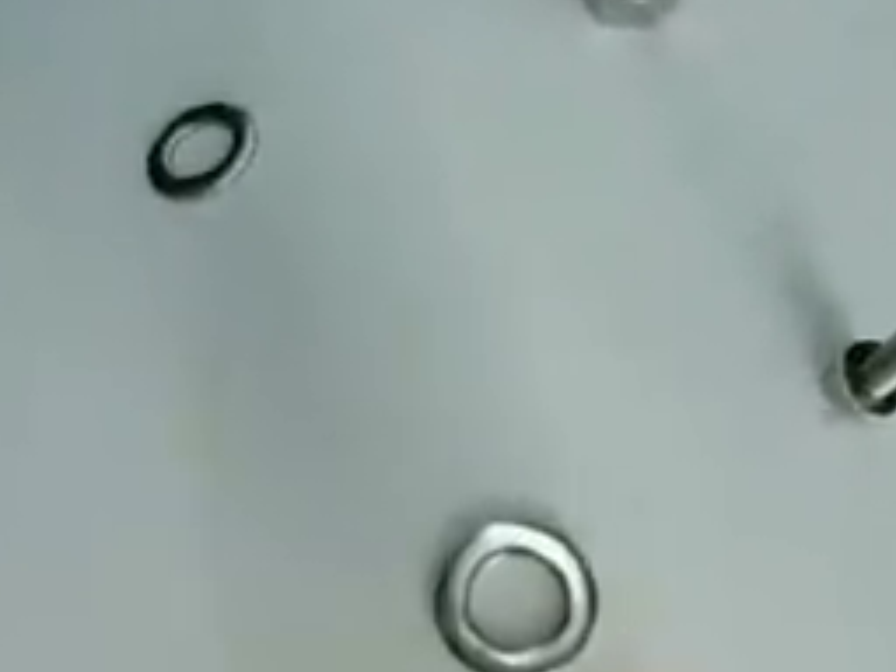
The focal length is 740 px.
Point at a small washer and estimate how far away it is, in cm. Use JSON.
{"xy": [523, 540], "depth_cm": 16.4}
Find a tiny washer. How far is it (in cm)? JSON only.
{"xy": [225, 120], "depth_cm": 20.3}
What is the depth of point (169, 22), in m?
0.222
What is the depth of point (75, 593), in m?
0.167
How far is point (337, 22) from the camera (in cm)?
21.4
